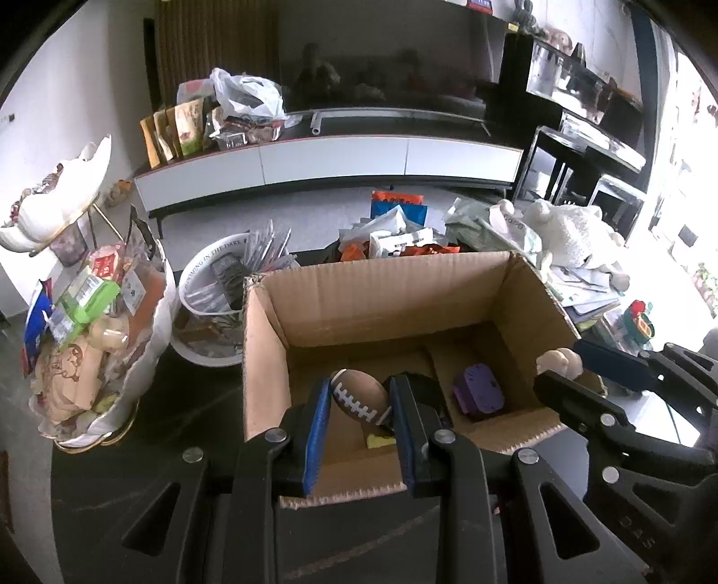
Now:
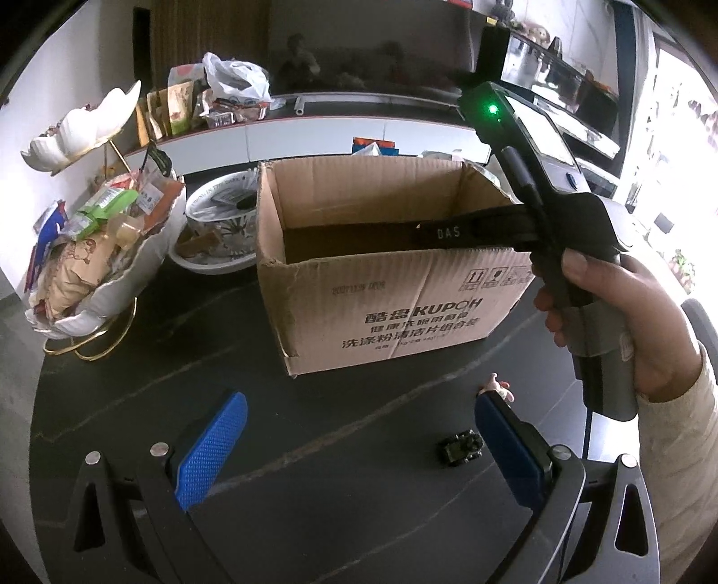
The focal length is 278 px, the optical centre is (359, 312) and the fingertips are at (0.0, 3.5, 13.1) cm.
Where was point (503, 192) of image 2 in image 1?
[558, 304]
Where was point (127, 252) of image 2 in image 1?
[118, 358]
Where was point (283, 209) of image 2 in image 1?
[283, 326]
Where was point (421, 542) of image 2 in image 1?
out of view
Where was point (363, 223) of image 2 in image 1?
[384, 340]
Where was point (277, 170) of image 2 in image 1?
[270, 285]
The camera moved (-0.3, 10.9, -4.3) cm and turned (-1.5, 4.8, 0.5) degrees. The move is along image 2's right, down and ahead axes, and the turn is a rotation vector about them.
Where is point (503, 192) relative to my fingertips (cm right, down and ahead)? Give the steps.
In image 1: (558, 304)
Lens distortion: too large to triangulate
Depth by eye ≈ 23.7 cm
Right of the camera ≈ 14.7 cm
Down from the camera ≈ -12.3 cm
From the fingertips = (right, down, depth) - fingertips = (14.7, -12.3, 23.7) - (0.0, 3.5, 13.1) = (14.7, -15.8, 10.6) cm
Between the fingers? no
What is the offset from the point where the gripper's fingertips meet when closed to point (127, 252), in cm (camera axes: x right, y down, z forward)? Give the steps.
In image 1: (118, 358)
Lens distortion: too large to triangulate
Depth by eye ≈ 20.2 cm
Right of the camera ≈ -23.4 cm
Down from the camera ≈ -6.0 cm
From the fingertips = (right, down, depth) - fingertips = (-23.4, -6.0, 20.2) - (0.0, 3.5, 13.1) = (-23.4, -9.5, 7.1) cm
Between the fingers? no
